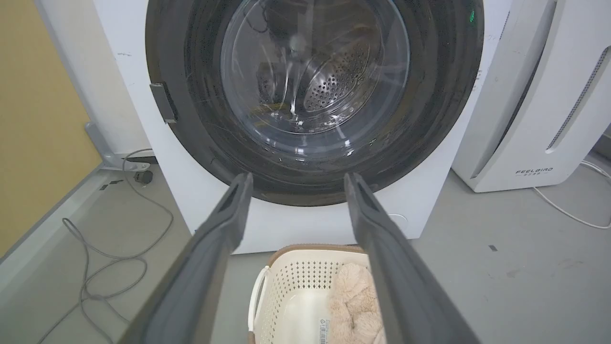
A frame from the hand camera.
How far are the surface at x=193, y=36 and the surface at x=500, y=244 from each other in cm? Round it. 90 cm.
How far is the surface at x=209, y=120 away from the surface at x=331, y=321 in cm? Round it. 43 cm.
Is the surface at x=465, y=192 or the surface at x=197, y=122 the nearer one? The surface at x=197, y=122.
